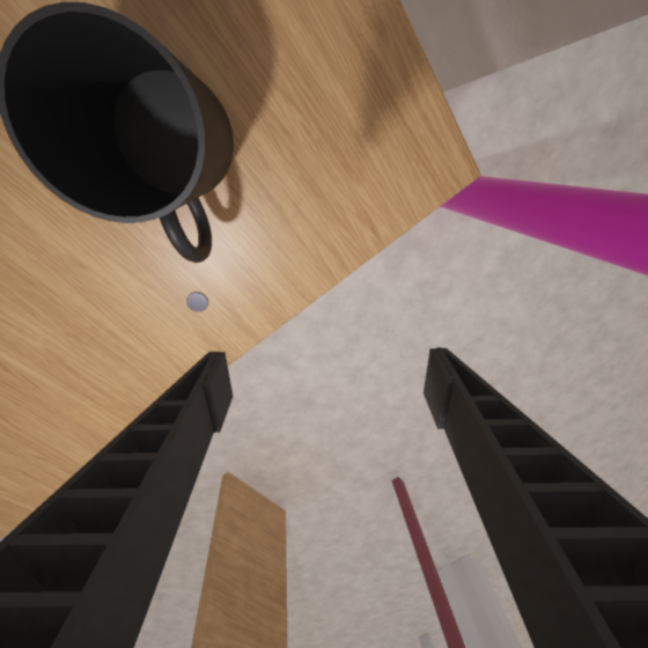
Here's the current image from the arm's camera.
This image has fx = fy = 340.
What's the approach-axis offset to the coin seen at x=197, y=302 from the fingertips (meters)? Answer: Around 0.193 meters.
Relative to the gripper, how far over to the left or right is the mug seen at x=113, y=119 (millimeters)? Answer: Left: 149 millimeters.
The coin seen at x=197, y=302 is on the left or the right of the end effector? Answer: Left.
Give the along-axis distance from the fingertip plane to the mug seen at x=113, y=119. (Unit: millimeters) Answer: Around 191 millimeters.
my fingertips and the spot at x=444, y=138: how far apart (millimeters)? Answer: Around 252 millimeters.
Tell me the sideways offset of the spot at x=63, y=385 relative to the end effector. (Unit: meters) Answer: Left: 0.258 meters.
